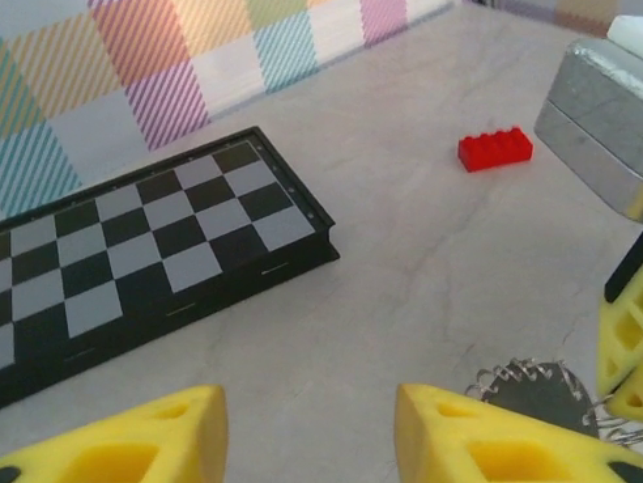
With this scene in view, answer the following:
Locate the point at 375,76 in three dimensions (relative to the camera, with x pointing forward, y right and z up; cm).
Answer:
(66.5, 7.1, 21.6)

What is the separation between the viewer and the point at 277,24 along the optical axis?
0.642 meters

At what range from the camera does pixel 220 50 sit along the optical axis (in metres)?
0.613

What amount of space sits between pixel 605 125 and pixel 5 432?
0.418m

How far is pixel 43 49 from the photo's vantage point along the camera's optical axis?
496mm

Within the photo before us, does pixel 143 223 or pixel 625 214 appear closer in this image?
pixel 625 214

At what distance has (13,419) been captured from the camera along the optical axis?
0.372 meters

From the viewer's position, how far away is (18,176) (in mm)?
543

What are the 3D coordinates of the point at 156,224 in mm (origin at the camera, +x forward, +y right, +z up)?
(445, -145, 15)

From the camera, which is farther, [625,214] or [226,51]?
[226,51]

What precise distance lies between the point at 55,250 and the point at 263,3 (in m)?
0.385

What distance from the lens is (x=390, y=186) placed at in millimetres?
506

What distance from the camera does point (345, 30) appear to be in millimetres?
713

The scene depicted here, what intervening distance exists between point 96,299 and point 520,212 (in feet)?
1.193

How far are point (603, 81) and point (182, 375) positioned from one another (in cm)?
34.8

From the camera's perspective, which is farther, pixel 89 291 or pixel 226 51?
pixel 226 51

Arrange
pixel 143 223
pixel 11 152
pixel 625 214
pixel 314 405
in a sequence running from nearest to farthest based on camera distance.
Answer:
pixel 625 214, pixel 314 405, pixel 143 223, pixel 11 152

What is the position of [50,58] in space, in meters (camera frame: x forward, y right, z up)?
(0.504, -0.277, 0.187)

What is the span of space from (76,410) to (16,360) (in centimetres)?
5.5

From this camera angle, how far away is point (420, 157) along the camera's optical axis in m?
0.531

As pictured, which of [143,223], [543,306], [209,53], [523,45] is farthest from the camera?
[523,45]

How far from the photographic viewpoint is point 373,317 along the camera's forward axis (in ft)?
1.310

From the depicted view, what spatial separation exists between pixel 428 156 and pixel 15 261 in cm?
40.1
